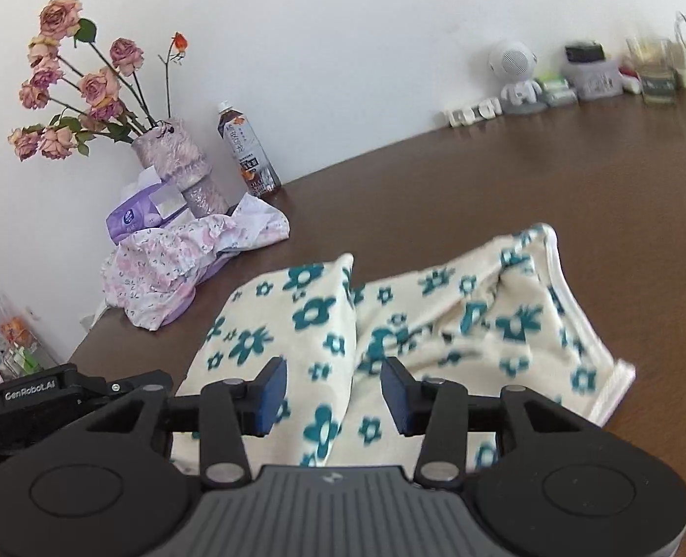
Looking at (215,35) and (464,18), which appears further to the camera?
(215,35)

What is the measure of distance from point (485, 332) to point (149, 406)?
0.608 ft

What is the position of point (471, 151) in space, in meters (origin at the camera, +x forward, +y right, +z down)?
(0.489, 0.187, -0.185)

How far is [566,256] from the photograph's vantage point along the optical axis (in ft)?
0.801

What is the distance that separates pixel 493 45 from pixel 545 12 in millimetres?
142

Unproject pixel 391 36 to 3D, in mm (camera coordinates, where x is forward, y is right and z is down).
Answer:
(570, 93, -448)

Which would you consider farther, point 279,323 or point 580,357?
point 279,323

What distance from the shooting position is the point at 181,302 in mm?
447

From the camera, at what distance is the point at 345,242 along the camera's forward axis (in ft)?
1.353

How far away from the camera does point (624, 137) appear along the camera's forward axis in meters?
0.342

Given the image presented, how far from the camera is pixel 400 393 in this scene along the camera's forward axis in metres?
0.100

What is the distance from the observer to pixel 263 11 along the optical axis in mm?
561

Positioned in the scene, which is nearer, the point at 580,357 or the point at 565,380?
the point at 565,380

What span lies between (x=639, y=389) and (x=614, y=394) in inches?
1.48

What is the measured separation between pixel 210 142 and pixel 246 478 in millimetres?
803

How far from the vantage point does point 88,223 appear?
92.6cm

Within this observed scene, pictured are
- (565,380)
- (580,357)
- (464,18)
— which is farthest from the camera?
(464,18)

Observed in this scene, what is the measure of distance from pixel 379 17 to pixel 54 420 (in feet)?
2.397

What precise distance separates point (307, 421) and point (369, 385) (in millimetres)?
53

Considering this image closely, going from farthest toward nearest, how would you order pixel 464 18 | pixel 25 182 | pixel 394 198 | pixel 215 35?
pixel 25 182 > pixel 215 35 > pixel 464 18 > pixel 394 198

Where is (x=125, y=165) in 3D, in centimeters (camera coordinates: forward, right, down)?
(79.8, -56.1, -29.2)

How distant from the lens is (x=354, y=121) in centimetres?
67.6

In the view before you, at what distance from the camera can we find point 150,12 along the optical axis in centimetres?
55.9
